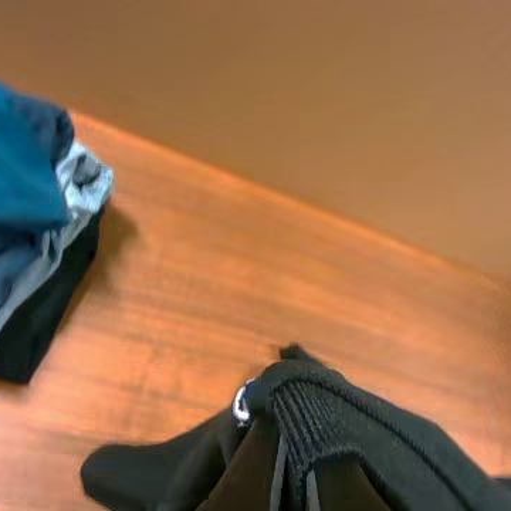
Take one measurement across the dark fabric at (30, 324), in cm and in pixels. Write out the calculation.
Physical span ≈ 14.3 cm
Endpoints: (4, 378), (74, 240)
Apparent span = sqrt((74 - 4)^2 + (378 - 240)^2) = 155 px
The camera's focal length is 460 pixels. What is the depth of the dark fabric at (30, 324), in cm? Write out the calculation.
Distance from the camera = focal length * physical span / apparent span = 460 * 14.3 / 155 = 42.4 cm
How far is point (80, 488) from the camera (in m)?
0.405
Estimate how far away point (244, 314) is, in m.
0.559
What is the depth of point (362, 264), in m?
0.680
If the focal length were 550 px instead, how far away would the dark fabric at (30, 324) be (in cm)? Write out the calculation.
Distance from the camera = focal length * physical span / apparent span = 550 * 14.3 / 155 = 50.7 cm
